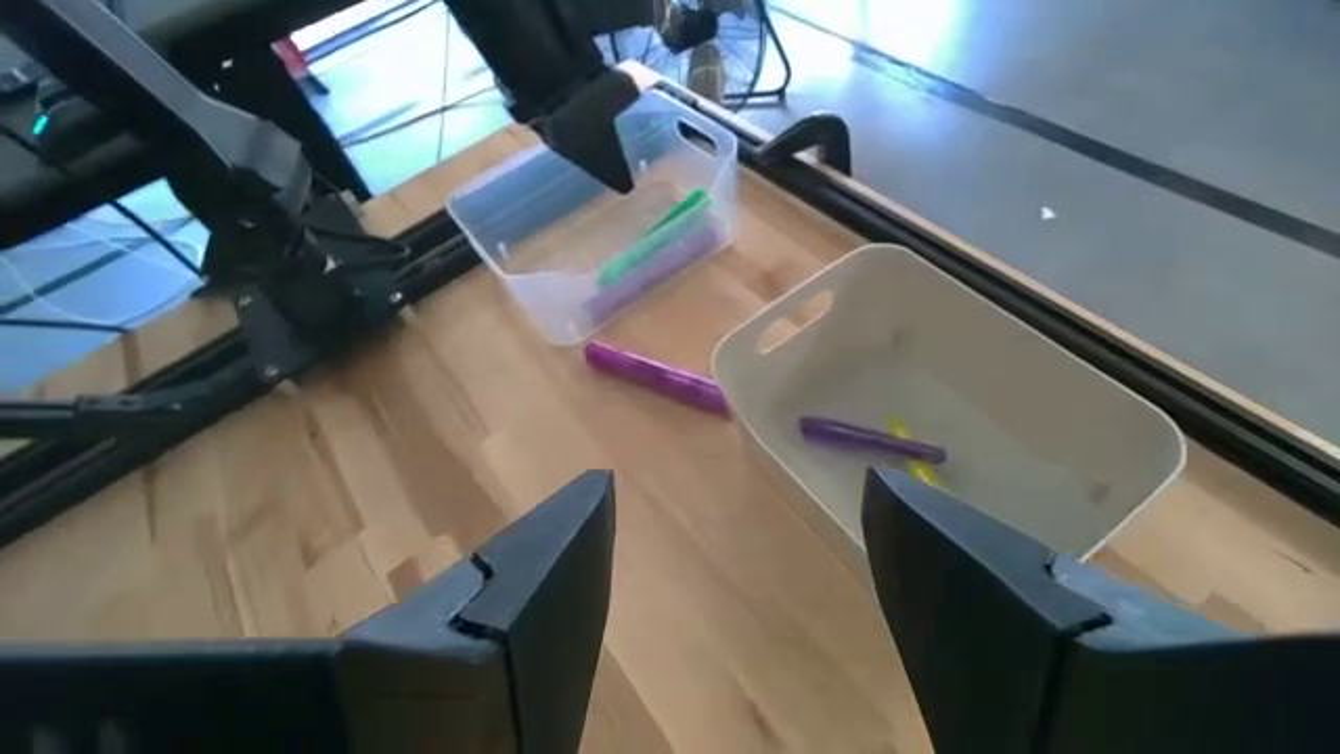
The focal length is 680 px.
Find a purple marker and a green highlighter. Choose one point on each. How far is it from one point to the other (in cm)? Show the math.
Purple marker: pixel (677, 384), depth ≈ 45.0 cm
Green highlighter: pixel (658, 237), depth ≈ 49.0 cm
Gap across the image ≈ 10.6 cm
Depth gap = 49.0 - 45.0 = 4.0 cm
Distance = sqrt(gap across the image^2 + depth gap^2) = sqrt(10.6^2 + 4.0^2) = 11.3 cm
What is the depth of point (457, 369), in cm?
51.6
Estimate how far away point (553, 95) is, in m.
0.42
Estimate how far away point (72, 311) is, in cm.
229.8
